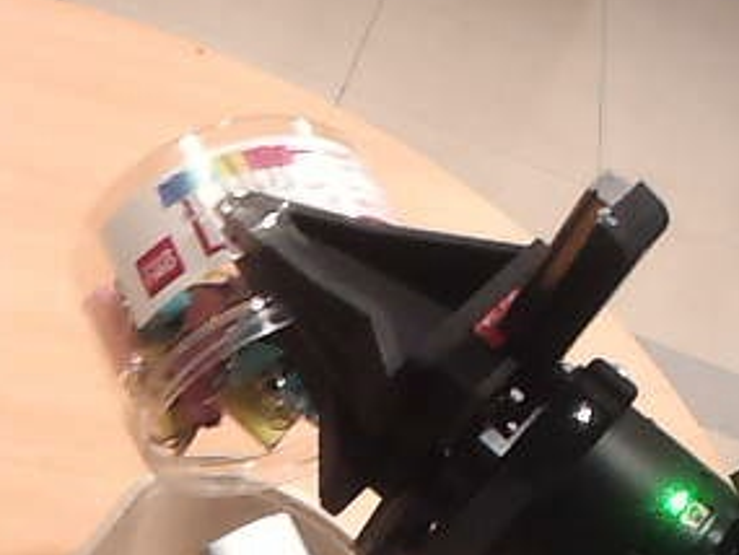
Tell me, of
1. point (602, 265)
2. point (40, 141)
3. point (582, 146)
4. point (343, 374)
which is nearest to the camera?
point (602, 265)

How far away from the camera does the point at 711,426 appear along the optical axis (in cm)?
200.7

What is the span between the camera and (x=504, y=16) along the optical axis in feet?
10.141

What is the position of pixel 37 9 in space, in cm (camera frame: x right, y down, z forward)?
(-22.6, -18.1, 82.2)

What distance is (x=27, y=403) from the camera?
0.535 meters

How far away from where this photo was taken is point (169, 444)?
324mm

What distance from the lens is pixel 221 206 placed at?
315 millimetres

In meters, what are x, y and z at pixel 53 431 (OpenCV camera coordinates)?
(-0.144, 0.070, 0.527)

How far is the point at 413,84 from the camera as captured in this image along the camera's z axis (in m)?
2.642

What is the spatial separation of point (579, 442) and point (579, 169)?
2.372 m

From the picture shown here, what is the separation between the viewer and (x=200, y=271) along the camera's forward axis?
0.312 m

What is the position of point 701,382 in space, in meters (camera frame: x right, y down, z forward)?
(0.587, 0.187, 2.103)

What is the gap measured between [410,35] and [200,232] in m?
2.578

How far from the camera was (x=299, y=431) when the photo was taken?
32.1 centimetres

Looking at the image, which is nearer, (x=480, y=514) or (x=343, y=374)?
(x=480, y=514)

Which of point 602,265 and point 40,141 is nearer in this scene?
point 602,265

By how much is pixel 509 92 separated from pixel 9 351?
2.303 m

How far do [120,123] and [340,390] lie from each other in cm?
49.5

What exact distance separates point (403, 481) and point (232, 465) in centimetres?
6.2

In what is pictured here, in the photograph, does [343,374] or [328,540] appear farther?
[328,540]

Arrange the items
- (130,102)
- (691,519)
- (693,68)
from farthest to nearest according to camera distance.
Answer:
(693,68) → (130,102) → (691,519)

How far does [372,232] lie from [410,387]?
55 mm

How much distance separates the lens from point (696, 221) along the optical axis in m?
2.571
